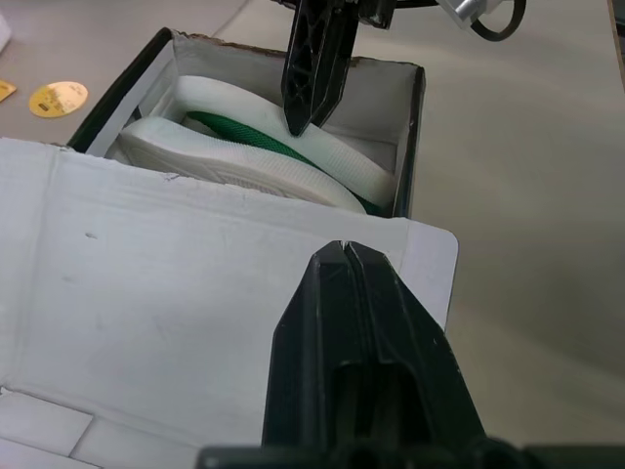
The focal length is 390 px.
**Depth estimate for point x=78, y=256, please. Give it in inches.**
around 5.8 inches

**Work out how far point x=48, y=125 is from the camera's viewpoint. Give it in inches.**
around 11.6 inches

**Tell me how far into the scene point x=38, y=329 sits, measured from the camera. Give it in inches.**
around 5.8 inches

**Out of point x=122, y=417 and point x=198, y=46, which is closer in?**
point x=122, y=417

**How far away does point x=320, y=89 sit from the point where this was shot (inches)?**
around 7.5 inches

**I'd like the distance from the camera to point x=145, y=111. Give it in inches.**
around 8.1 inches

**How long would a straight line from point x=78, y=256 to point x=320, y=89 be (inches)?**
around 5.2 inches

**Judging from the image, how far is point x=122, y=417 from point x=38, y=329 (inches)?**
around 1.9 inches

